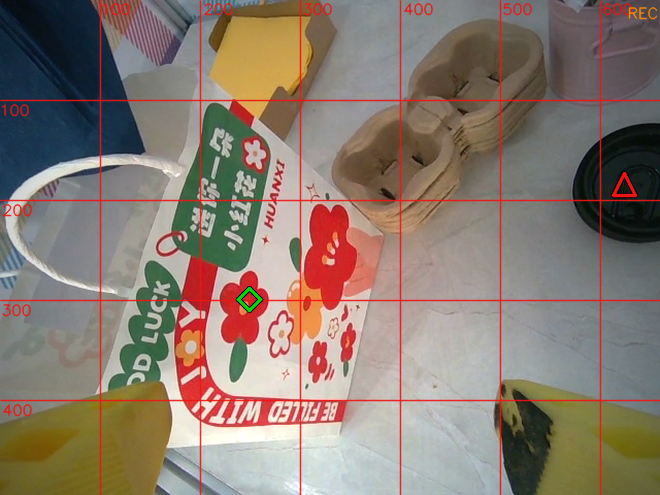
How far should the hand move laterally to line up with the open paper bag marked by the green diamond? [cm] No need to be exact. left: 5
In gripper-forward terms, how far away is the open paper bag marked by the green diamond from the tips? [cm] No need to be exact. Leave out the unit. 15
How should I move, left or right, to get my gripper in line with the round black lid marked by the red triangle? right
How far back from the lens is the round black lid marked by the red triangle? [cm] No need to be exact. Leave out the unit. 32
